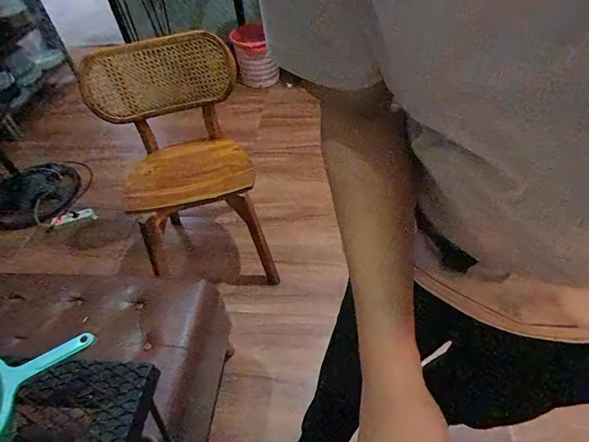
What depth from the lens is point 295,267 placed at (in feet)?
4.887

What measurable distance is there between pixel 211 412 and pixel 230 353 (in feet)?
0.588

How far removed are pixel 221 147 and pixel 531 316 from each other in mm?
1176

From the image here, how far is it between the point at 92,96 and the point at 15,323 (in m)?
0.663

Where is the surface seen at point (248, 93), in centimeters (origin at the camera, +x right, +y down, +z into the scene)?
(-26.1, -71.6, 210.3)

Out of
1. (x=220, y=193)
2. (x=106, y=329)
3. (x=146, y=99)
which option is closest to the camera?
(x=106, y=329)

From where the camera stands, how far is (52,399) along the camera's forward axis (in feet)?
1.743

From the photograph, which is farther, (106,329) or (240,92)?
(240,92)

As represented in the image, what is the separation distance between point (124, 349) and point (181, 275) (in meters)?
0.557

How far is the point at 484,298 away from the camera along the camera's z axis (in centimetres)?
39.3

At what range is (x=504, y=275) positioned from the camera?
357mm

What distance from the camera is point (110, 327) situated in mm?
969

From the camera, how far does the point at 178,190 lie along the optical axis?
4.010ft

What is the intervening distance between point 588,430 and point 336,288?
851 millimetres

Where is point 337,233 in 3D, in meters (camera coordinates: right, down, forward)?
(0.187, 0.053, 1.629)

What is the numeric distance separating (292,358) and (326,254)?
44.6 cm

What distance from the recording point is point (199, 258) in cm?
154.5

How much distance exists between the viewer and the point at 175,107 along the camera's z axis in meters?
1.307

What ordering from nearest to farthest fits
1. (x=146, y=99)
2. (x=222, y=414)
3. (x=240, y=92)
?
1. (x=222, y=414)
2. (x=146, y=99)
3. (x=240, y=92)

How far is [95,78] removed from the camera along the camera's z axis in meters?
1.223

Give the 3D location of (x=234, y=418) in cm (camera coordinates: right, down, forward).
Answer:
(-18.3, 59.7, 113.2)

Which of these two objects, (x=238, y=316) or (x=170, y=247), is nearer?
(x=238, y=316)

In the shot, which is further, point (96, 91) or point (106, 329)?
point (96, 91)
